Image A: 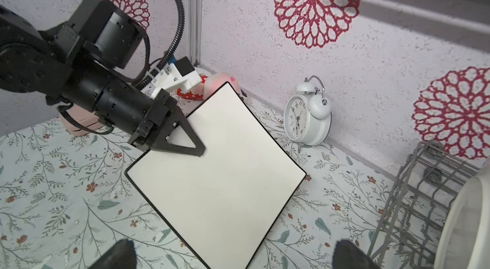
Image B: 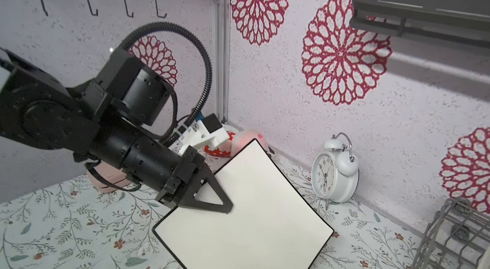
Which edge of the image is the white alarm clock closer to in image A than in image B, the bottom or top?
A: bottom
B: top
B
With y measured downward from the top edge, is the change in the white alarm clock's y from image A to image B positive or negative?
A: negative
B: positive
B
